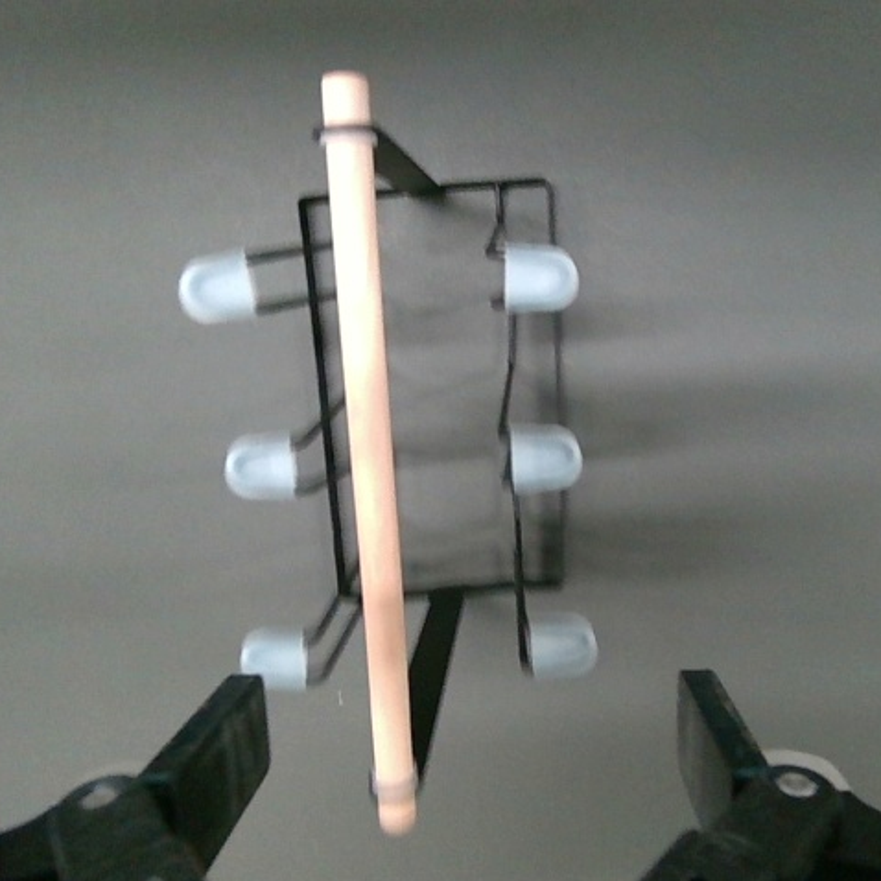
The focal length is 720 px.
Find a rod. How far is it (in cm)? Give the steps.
Position in the image: (367, 445)
Endpoints: (343, 70), (394, 833)
Size in the image = sqrt((394 - 343)^2 + (833 - 70)^2) = 765 px
True size: about 25.2 cm
Depth = focal length * true size / size in the image = 720 * 25.2 / 765 = 23.7 cm
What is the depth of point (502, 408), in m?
0.401
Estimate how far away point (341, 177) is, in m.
0.207
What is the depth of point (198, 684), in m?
0.441
